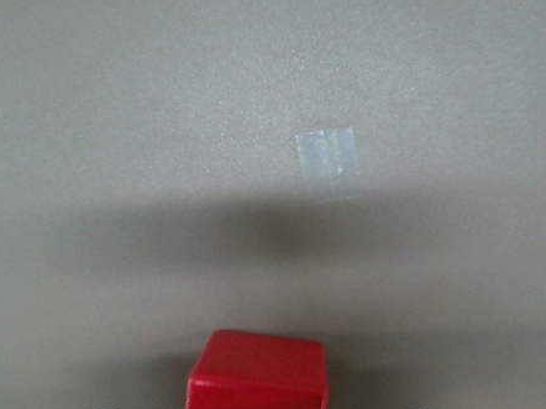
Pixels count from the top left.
Question: I'm checking: point column 178, row 50 further than 10in from the camera?
Answer: no

Question: Now determine: point column 283, row 328 or point column 269, row 376, which is farther from the camera?
Answer: point column 283, row 328

Question: What's the range from the camera to point column 483, row 93 (inches)?
Answer: ~7.8in

Question: Tell me if point column 533, row 340 is beyond 20in from the camera.
Answer: no

Question: Depth check: which is nearer the camera, point column 282, row 368 or point column 399, row 324?
Answer: point column 282, row 368

Question: How far is it from point column 399, row 324 over to point column 178, row 50 (inches)?
Answer: ~5.9in

Question: Could you tell me how far apart point column 483, row 93 and point column 283, row 328 really are (inches)?
Answer: ~5.2in

Question: Can you estimate how far point column 533, row 340 is from point column 282, row 368 (inches)?
Answer: ~4.6in

